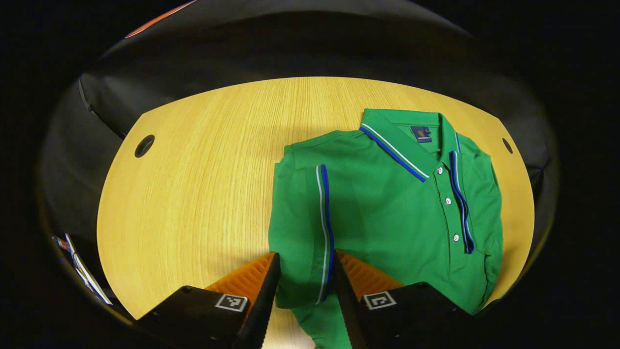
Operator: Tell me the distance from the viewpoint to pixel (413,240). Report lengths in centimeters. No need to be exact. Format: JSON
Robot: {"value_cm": 13}
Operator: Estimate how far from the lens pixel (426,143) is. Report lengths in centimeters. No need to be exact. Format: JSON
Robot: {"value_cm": 17}
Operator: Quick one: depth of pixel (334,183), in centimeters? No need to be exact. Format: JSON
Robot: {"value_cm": 16}
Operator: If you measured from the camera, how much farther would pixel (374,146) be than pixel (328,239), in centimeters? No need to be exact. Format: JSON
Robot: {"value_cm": 4}
